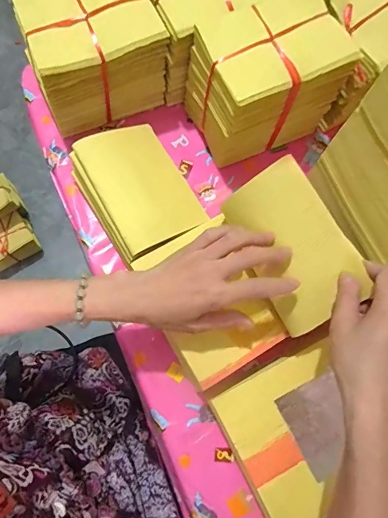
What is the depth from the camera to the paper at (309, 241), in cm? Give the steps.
Opposite edges: (248, 181), (328, 320)
True size across the view: about 16.1 cm
Size in pixels = sqrt((328 - 248)^2 + (320 - 181)^2) = 160 px
Focal length: about 370 px
Depth = focal length * true size / size in pixels = 370 * 16.1 / 160 = 37.2 cm
